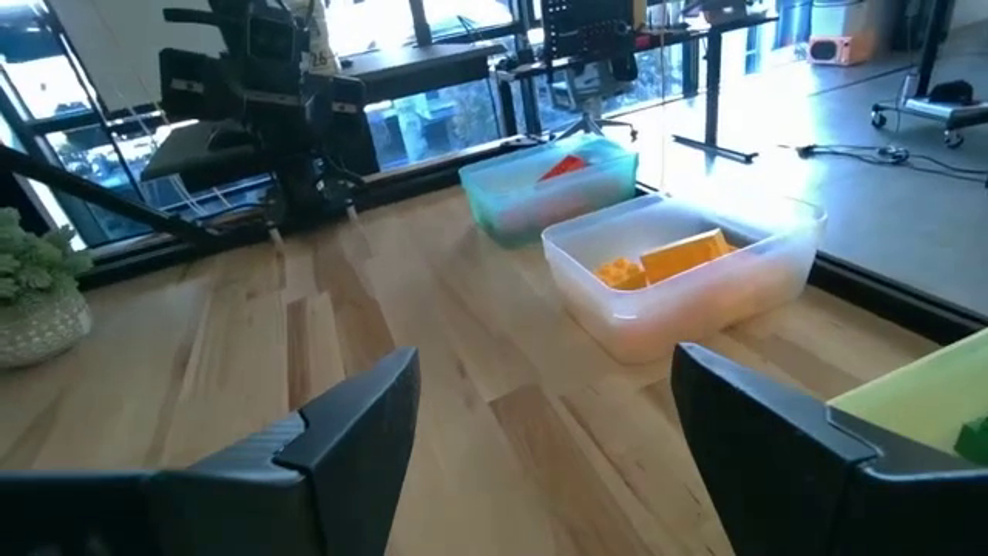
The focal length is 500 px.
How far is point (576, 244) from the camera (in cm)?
42.8
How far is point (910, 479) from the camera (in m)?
0.052
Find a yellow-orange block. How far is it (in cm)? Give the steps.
Location: (681, 255)
Edge pixels: (645, 270), (725, 238)
Size in the image = sqrt((725 - 645)^2 + (270 - 238)^2) = 86 px
Actual size: about 6.5 cm
Distance = focal length * actual size / size in the image = 500 * 6.5 / 86 = 37.8 cm
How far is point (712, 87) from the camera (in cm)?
320.6
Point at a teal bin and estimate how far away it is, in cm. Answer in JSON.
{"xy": [519, 203], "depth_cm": 52.4}
